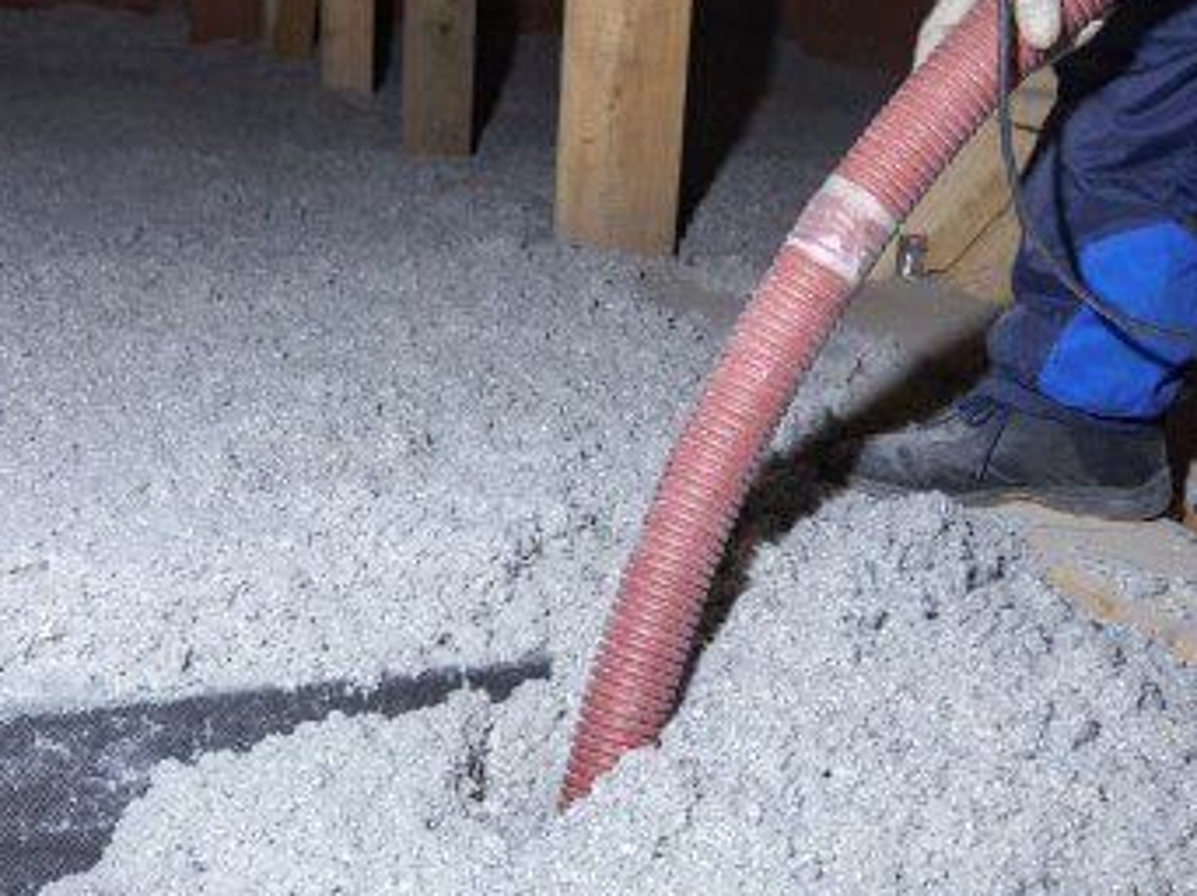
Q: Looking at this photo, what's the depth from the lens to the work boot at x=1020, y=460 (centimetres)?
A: 167.1 cm
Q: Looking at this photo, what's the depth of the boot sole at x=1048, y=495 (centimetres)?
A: 166.5 cm
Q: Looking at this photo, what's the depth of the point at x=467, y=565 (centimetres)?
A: 148.9 cm
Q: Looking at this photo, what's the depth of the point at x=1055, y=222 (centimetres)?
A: 167.8 cm
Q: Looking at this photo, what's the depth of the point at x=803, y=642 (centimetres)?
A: 135.5 cm
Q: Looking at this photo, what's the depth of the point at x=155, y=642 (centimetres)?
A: 138.3 cm
